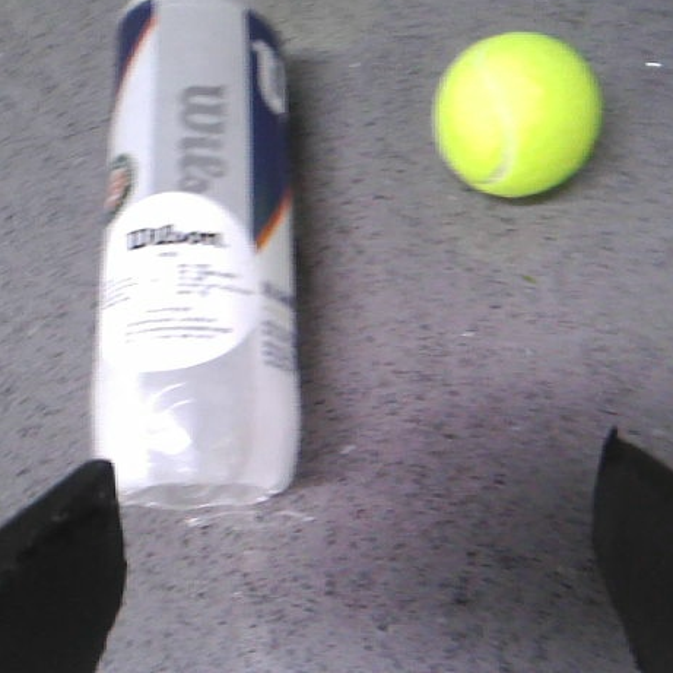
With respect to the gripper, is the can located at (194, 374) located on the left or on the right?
Left

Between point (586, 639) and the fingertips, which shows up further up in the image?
The fingertips

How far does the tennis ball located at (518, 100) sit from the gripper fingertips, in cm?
20.9cm

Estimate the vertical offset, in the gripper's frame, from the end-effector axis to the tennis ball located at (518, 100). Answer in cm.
4.7cm up

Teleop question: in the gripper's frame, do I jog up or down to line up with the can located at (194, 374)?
Down

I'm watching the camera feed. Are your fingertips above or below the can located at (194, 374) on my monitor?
Below

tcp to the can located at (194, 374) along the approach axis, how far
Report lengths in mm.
119mm

